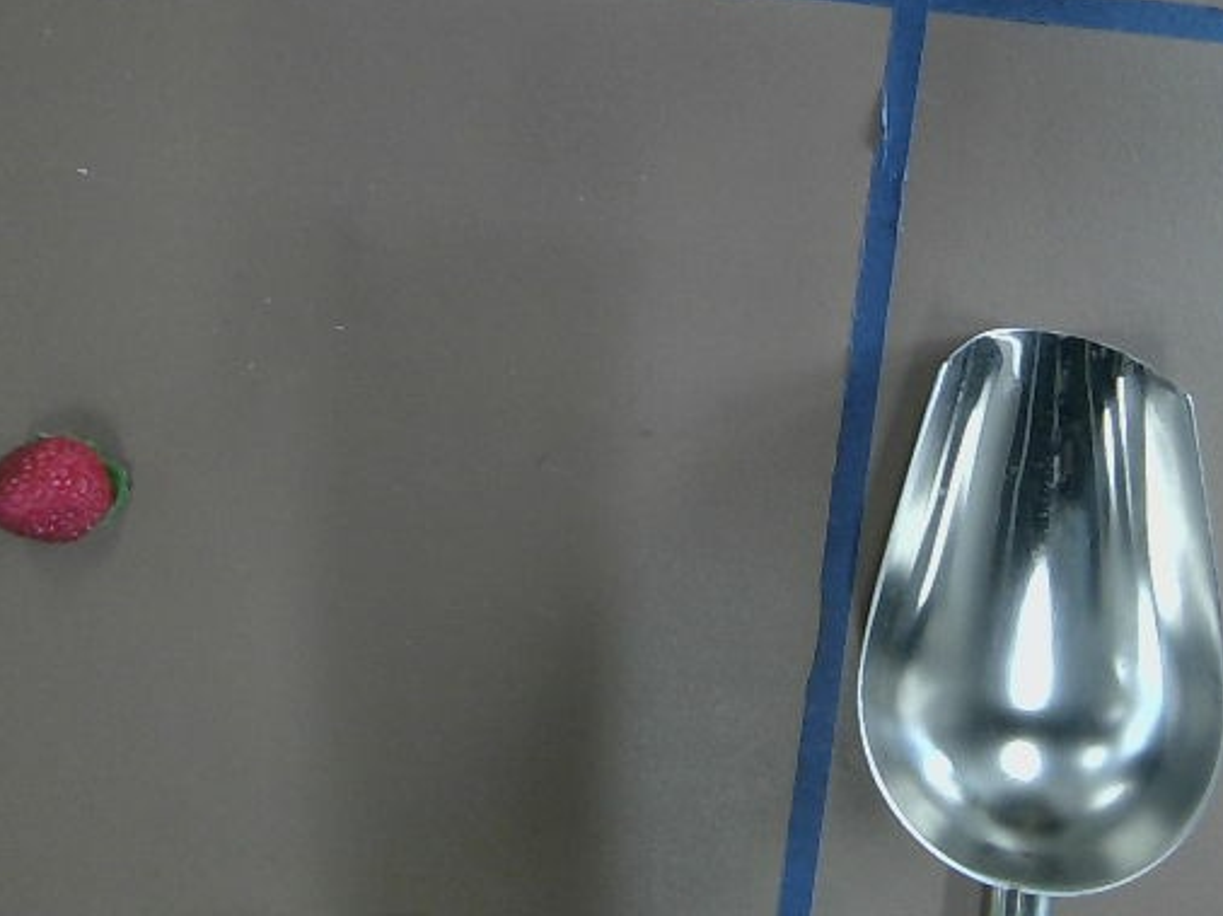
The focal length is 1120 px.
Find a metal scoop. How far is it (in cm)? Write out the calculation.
Location: (1040, 627)
Edges: (868, 622), (1221, 622)
Size in the image = 1221 - 868 = 353 px
Actual size ≈ 9.7 cm
Depth = focal length × actual size / size in the image = 1120 × 9.7 / 353 = 30.8 cm
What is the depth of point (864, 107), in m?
0.33
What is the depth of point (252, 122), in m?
0.33
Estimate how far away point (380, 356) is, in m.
0.34
